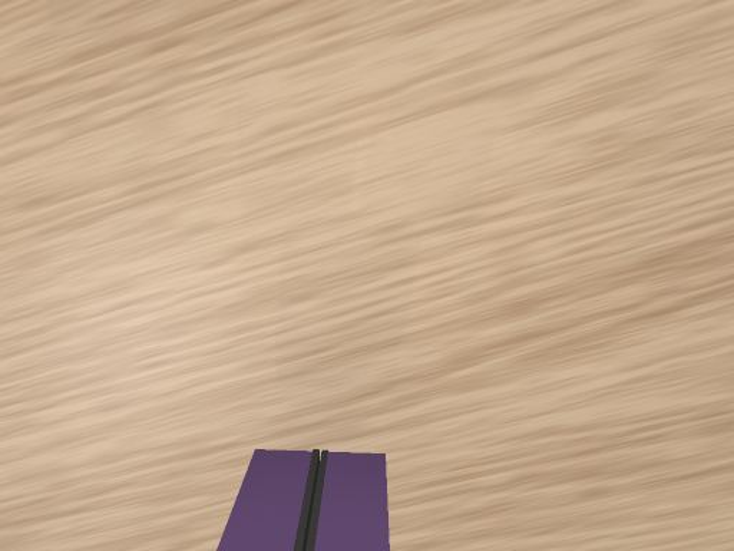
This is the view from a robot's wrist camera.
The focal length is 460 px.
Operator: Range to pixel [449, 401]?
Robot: Roughly 12.7 centimetres
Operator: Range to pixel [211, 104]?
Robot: Roughly 10.5 centimetres
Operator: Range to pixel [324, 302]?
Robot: Roughly 11.9 centimetres
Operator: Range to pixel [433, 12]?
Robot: Roughly 9.9 centimetres
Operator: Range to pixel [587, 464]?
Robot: Roughly 13.3 centimetres
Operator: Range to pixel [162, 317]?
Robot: Roughly 12.1 centimetres
